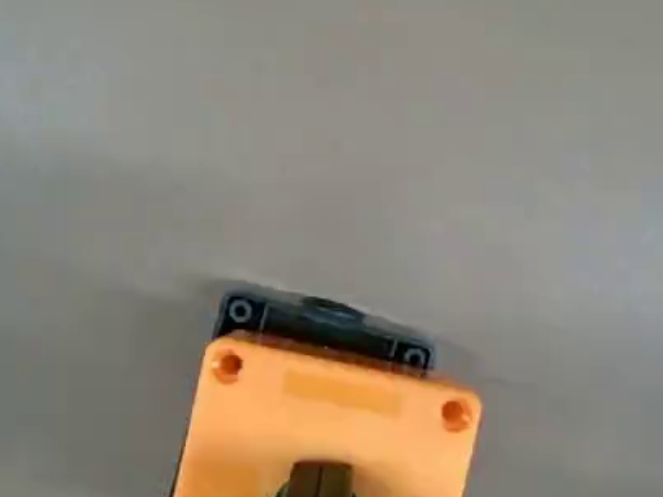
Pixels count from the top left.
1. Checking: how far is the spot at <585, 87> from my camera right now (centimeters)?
approximately 22 cm
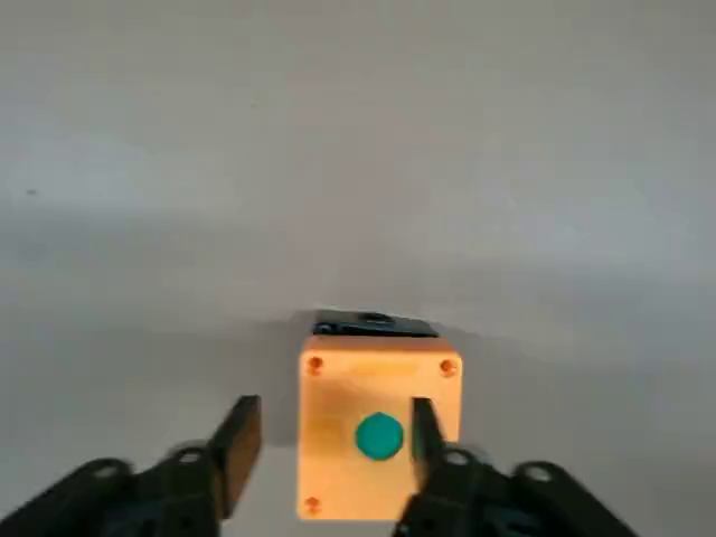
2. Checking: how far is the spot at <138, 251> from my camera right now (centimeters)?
approximately 25 cm
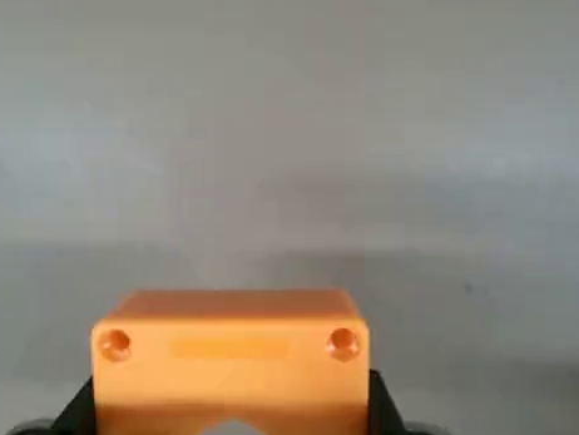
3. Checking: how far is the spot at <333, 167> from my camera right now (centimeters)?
approximately 29 cm
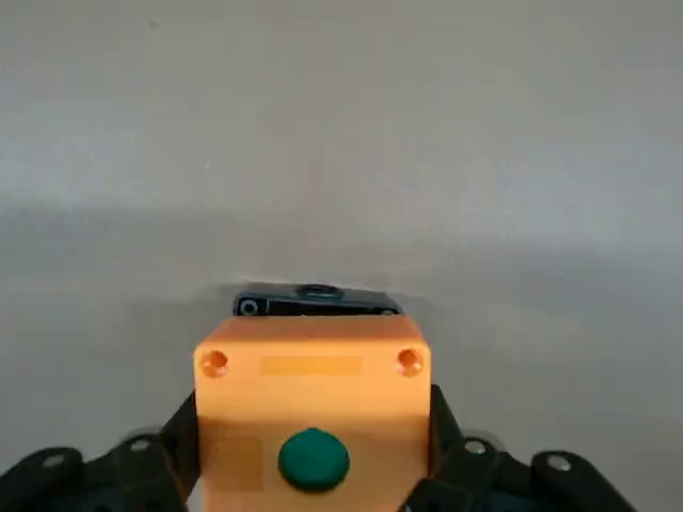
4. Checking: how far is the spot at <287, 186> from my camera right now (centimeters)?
approximately 19 cm
